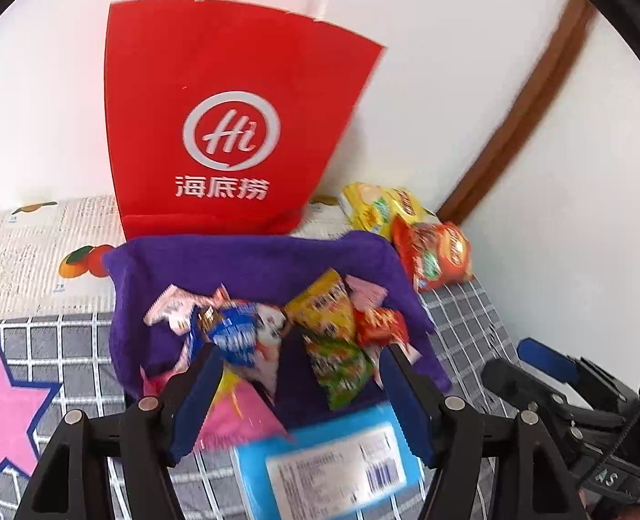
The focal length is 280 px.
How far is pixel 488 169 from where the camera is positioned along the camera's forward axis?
55.8 cm

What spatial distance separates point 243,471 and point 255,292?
0.631ft

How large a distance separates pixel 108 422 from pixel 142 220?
25.7cm

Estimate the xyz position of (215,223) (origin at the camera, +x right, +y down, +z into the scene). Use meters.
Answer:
(-0.118, -0.043, 0.299)

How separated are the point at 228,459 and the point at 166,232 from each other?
9.72 inches

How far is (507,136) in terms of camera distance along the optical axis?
48.6cm

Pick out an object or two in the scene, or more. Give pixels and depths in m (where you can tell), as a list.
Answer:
- pink star (2, 410)
- green packet (340, 369): 0.244 m
- red paper bag (224, 120): 0.202 m
- purple cloth (238, 265): 0.303 m
- blue cookie packet (233, 333): 0.201 m
- yellow packet (324, 310): 0.279 m

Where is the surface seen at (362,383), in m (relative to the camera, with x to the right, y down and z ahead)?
(0.045, 0.125, 0.264)

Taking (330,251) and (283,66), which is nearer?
(283,66)

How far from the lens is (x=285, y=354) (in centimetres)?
27.0

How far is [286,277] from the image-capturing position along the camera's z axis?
32.8cm

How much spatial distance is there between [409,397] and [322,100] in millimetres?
235

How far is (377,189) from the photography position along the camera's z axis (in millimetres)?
443

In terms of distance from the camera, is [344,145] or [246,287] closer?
[246,287]

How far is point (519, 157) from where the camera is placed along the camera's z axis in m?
0.498

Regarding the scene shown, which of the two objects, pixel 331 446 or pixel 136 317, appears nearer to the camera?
pixel 331 446

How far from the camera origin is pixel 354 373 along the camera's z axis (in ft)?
0.822

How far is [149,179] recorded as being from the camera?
0.730 feet
